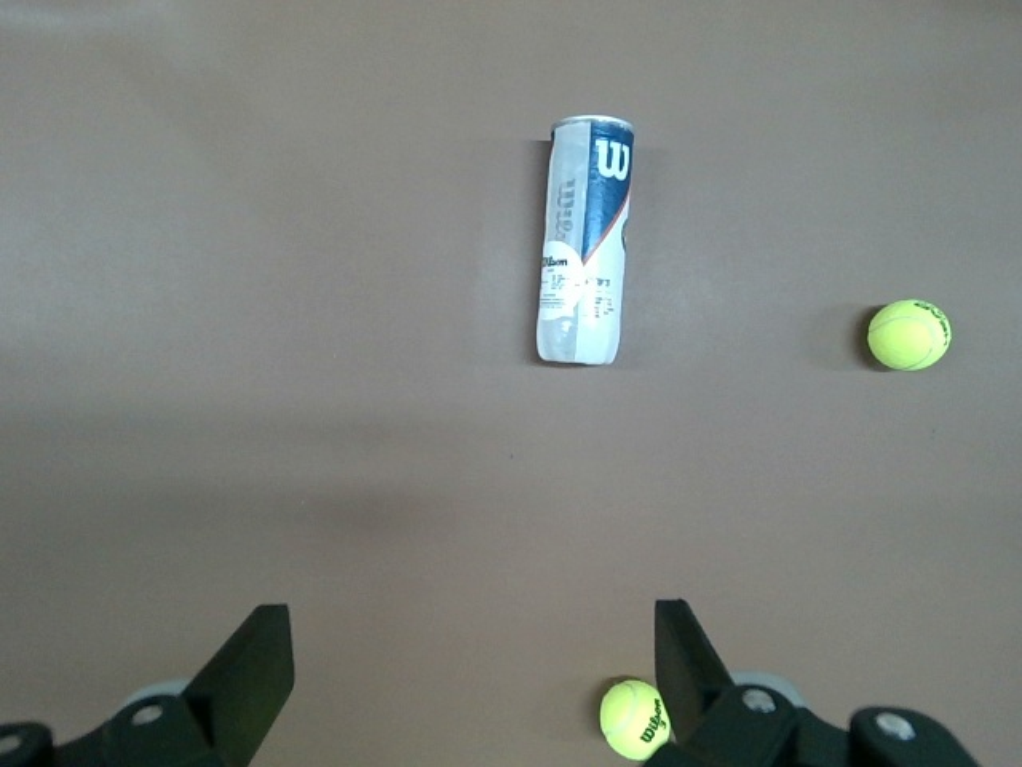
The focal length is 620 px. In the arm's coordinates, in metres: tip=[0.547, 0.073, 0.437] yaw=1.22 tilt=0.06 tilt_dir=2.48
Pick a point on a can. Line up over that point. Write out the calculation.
Can: pixel (591, 155)
Where the gripper would land: (491, 419)
Offset right in the image ≈ 0.088 m
Offset up in the image ≈ 0.233 m
Image right, in the arm's axes = (cos(yaw), sin(yaw)) = (cos(1.22), sin(1.22)) = (0.344, 0.939)
Image up, in the arm's axes = (-sin(yaw), cos(yaw)) = (-0.939, 0.344)
Move = offset right × image right + offset up × image up = 0.088 × (0.344, 0.939) + 0.233 × (-0.939, 0.344) = (-0.189, 0.163) m
Target = tip + move = (0.547, 0.073) + (-0.189, 0.163) = (0.358, 0.236) m
Length of the move = √((-0.189)² + 0.163²) = 0.250 m
Lined up before the move (within 0.02 m)? 0.250 ≥ 0.02, so no
